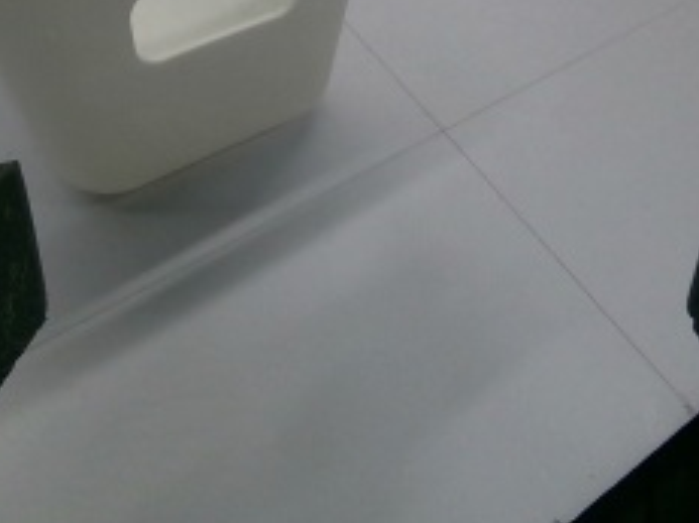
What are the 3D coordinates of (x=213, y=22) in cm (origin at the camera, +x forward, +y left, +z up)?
(21.7, 4.6, 8.0)

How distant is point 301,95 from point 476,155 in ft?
0.193

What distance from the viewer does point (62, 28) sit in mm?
121

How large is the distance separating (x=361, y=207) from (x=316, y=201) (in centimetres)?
1.4

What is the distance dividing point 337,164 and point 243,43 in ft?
0.182

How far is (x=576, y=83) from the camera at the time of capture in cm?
22.8

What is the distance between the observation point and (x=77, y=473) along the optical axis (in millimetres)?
151

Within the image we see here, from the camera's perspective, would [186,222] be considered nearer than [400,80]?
Yes

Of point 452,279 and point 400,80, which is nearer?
point 452,279

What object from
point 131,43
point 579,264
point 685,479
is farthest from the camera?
point 579,264

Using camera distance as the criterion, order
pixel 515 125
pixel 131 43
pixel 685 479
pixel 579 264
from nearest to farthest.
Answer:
1. pixel 131 43
2. pixel 685 479
3. pixel 579 264
4. pixel 515 125

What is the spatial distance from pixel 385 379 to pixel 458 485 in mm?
31

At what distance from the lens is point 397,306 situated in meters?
0.182

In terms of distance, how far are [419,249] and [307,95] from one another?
0.056 metres

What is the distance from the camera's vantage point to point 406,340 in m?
0.177

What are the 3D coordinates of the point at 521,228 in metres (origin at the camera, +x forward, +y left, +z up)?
(0.198, -0.051, 0.010)

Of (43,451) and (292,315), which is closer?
(43,451)

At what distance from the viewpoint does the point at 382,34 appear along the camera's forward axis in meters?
0.228

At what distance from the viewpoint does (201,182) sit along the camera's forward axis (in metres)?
0.191

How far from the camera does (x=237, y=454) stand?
0.158 meters

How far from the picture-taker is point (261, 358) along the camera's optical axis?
170mm

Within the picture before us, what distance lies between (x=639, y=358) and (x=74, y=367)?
0.492ft

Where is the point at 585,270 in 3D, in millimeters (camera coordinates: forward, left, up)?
(194, -68, -3)
